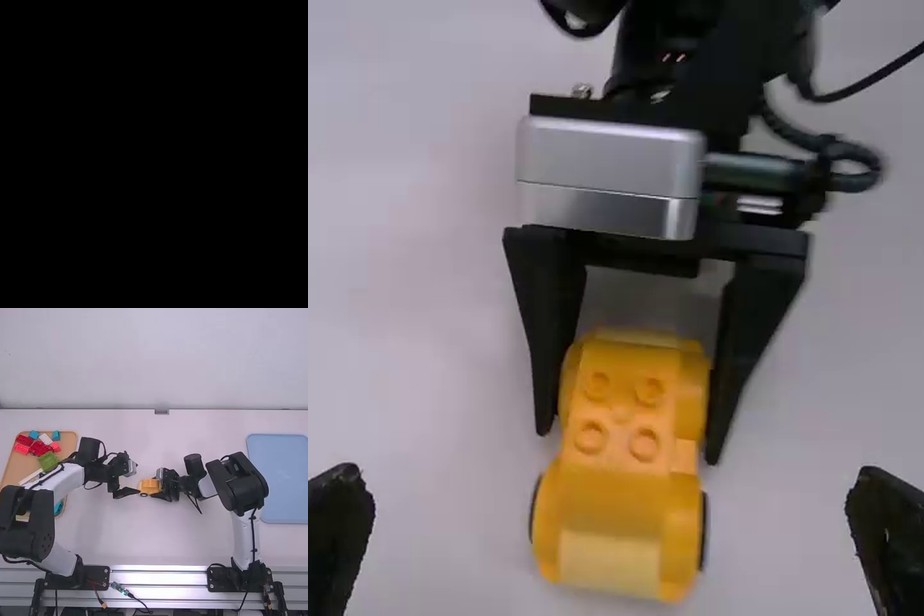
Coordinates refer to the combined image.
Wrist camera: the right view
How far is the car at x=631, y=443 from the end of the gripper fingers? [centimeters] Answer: 6.7 cm.
